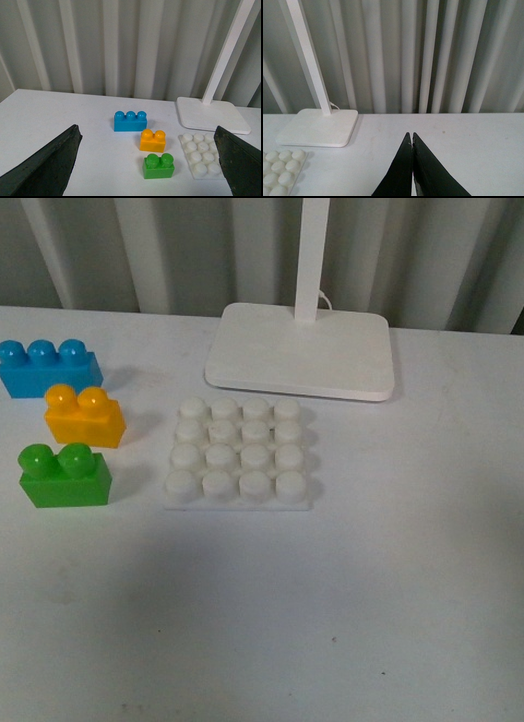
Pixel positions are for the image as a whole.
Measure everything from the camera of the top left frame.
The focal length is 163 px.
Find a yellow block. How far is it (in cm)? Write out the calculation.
Pixel: (153, 140)
Endpoints: (140, 139), (166, 142)
Apparent span = sqrt((166 - 140)**2 + (142 - 139)**2) = 26 px
Physical span ~ 6.6 cm
Depth = focal length * physical span / apparent span = 163 * 6.6 / 26 = 41.4 cm
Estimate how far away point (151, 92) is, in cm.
69.3
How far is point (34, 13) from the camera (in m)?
0.55
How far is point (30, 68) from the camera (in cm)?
69.4
